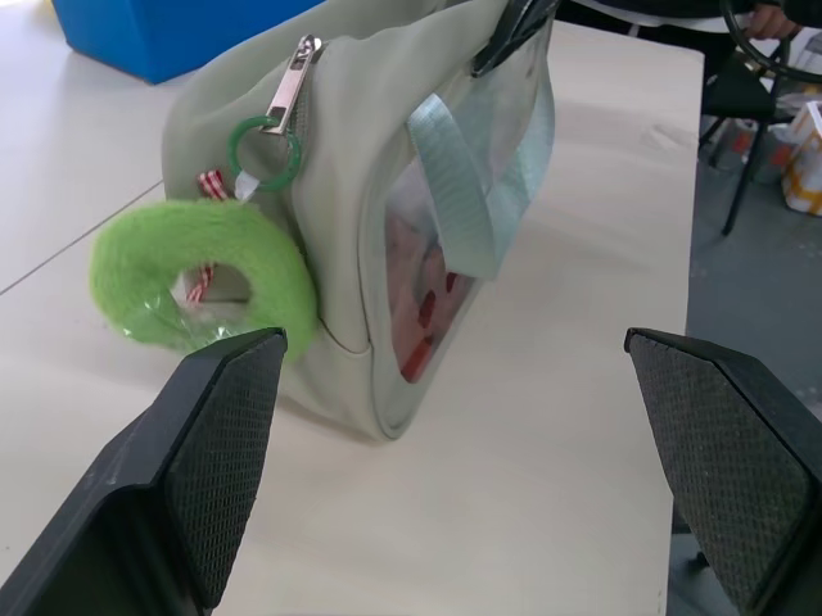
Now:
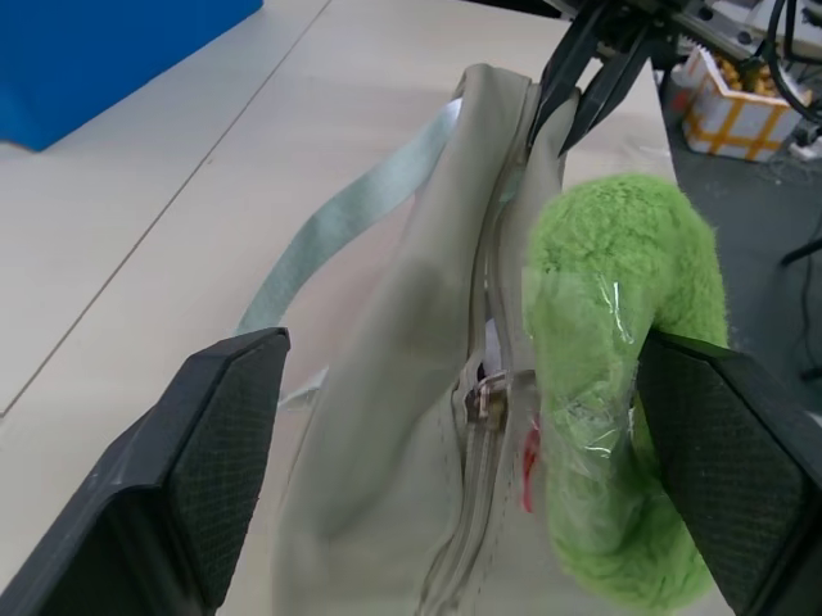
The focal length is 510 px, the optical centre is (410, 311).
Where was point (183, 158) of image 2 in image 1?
hidden
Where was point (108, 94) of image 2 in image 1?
[215, 50]
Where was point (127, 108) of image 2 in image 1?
hidden
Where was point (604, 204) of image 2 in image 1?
moved
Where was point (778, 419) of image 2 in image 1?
on the gripper
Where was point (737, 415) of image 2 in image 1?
on the gripper
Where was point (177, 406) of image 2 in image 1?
on the gripper
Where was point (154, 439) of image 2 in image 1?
on the gripper
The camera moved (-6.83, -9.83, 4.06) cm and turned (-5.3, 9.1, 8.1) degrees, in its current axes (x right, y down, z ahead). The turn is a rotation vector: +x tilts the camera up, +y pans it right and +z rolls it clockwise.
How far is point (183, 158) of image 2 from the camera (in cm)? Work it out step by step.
Match in image 1: hidden, so can't triangulate
Depth ≈ 38.1 cm
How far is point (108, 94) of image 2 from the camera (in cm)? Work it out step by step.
Match in image 1: (215, 50)
Lens distortion: small
Without the rotation = (215, 50) rotated by (5.3, -9.1, -8.1) degrees = (56, 2)
Parallax in y = 2 − 94 = -92 px
Pixels from centre = 2 − 311 = -309 px
Depth = (focal length × move down − pixels from centre × move ahead) / parallax = (510 × (-9.83) − (-309) × 4.06) / (-92) = (-5013.3 − (-1254.54)) / (-92) = -3758.76 / (-92) = 40.9 cm
